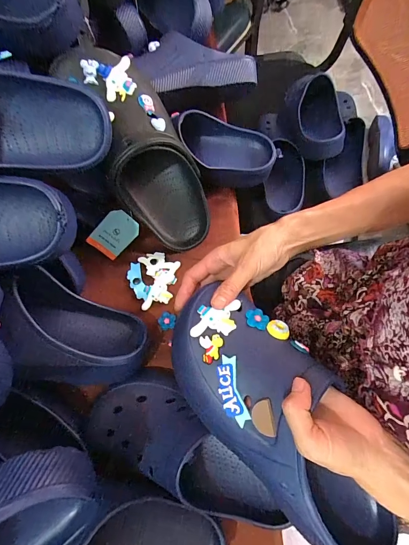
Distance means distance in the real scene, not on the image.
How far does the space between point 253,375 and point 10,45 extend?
17.49 inches

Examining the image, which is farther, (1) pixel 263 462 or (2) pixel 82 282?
(2) pixel 82 282

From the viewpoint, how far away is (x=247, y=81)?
0.51m

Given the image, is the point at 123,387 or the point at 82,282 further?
the point at 82,282

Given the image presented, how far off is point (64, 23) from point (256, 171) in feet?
0.97

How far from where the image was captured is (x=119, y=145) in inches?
13.79

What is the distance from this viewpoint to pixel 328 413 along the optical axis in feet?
0.90

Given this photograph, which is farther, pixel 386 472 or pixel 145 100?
pixel 145 100

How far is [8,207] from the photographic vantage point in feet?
1.06

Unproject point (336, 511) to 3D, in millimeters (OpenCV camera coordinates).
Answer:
(135, 243, 320)

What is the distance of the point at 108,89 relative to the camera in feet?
1.21

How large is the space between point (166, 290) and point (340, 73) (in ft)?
4.84

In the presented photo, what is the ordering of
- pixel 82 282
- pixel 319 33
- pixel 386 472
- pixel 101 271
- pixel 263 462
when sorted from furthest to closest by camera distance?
pixel 319 33
pixel 101 271
pixel 82 282
pixel 263 462
pixel 386 472

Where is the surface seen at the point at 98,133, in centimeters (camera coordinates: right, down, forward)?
(-11.1, -14.6, 32.9)

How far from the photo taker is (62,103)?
12.50 inches

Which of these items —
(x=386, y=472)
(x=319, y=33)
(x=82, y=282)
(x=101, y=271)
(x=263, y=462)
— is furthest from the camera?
(x=319, y=33)

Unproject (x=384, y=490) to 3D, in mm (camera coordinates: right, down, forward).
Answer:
(142, 173, 249)

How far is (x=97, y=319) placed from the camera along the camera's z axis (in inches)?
16.48

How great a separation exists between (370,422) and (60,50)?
49.1 centimetres

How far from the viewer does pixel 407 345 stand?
0.880 ft

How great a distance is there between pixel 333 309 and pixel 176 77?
0.42 m

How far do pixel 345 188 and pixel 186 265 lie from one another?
1.577 feet

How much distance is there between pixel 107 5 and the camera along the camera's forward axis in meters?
0.51
